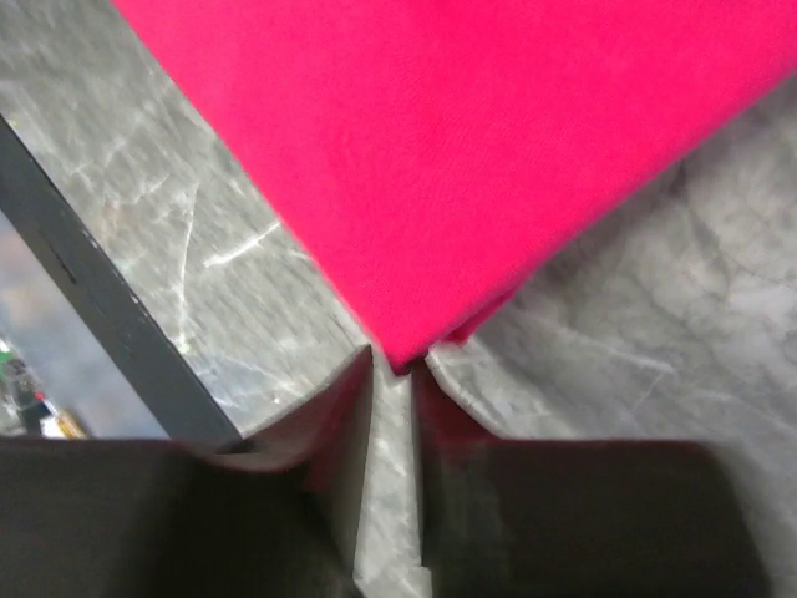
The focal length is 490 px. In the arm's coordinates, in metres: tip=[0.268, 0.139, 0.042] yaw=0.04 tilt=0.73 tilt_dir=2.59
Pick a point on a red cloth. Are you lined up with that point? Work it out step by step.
Red cloth: at (432, 142)
Spot straight below the gripper: (401, 349)
Offset right in the picture ≈ 0.004 m
Offset up in the picture ≈ 0.062 m
Picture right, in the arm's axes = (cos(yaw), sin(yaw)) = (cos(0.04), sin(0.04)) = (0.999, 0.040)
Picture up, in the arm's axes = (-sin(yaw), cos(yaw)) = (-0.040, 0.999)
Move = offset right × picture right + offset up × picture up = 0.004 × (0.999, 0.040) + 0.062 × (-0.040, 0.999) = (0.002, 0.062) m
Goal = tip + move = (0.268, 0.139) + (0.002, 0.062) = (0.270, 0.201) m
Distance to move = √(0.002² + 0.062²) = 0.062 m
Lined up (within 0.02 m)? 0.062 ≥ 0.02, so no
